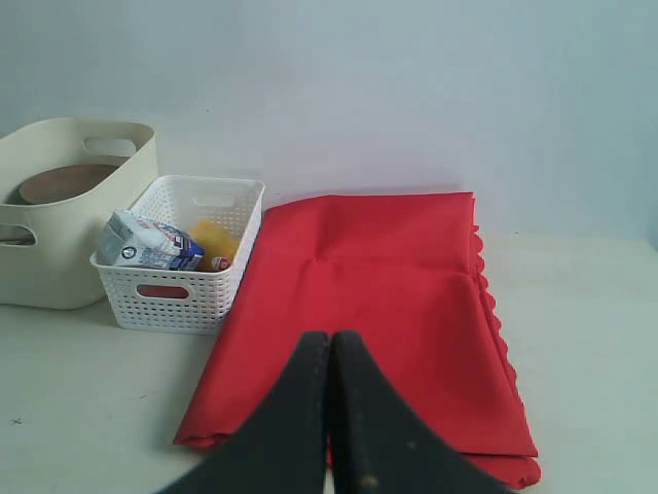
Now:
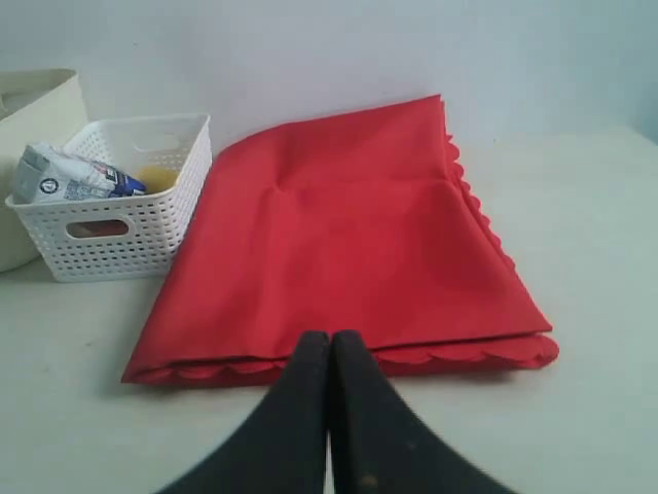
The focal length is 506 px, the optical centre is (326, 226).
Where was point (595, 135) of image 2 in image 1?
[612, 242]
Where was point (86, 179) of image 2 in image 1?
[159, 247]
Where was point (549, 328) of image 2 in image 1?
[535, 454]
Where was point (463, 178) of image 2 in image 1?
[482, 273]
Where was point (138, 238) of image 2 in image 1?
[194, 303]
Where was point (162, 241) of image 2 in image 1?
[214, 308]
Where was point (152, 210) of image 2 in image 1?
[211, 284]
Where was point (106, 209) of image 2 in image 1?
[173, 278]
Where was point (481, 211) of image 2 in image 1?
[494, 312]
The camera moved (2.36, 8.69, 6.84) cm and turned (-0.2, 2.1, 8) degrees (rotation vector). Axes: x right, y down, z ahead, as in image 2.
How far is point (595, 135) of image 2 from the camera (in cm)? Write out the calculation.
Same point in image 1: (612, 242)
Lens distortion: small
Corrected for the turn = (612, 242) rotated by (0.2, -2.1, -8) degrees = (587, 202)
Disparity in y = 202 − 135 = 67 px
Pixels from centre = 202 − 226 = -24 px
Depth = (focal length × move down − pixels from centre × move ahead) / disparity = (506 × 8.69 − (-24) × 6.84) / 67 = (4397.14 − (-164.16)) / 67 = 4561.3 / 67 = 68.1 cm
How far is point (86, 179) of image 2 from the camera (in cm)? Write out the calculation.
Same point in image 1: (159, 247)
Lens distortion: small
Corrected for the turn = (159, 247) rotated by (0.2, -2.1, -8) degrees = (143, 270)
Disparity in y = 270 − 179 = 91 px
Pixels from centre = 270 − 226 = 44 px
Depth = (focal length × move down − pixels from centre × move ahead) / disparity = (506 × 8.69 − 44 × 6.84) / 91 = (4397.14 − 300.96) / 91 = 4096.18 / 91 = 45.0 cm
